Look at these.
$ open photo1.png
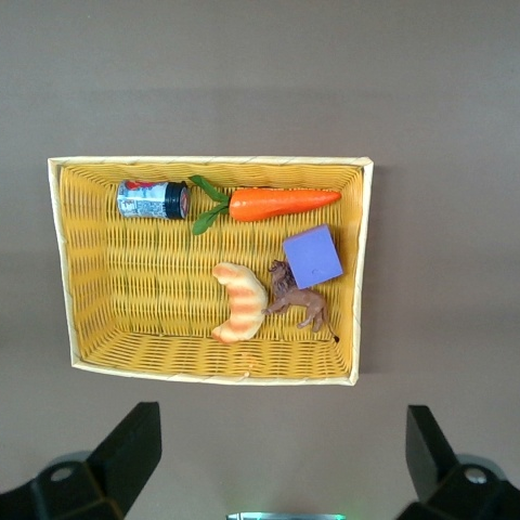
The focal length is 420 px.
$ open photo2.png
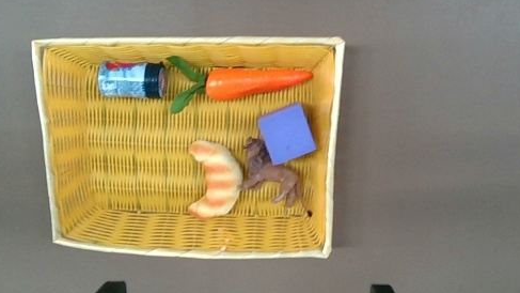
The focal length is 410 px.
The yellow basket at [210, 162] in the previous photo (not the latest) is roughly 38.6 centimeters across.
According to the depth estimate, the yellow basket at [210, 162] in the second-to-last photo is 48.1 centimeters from the camera.
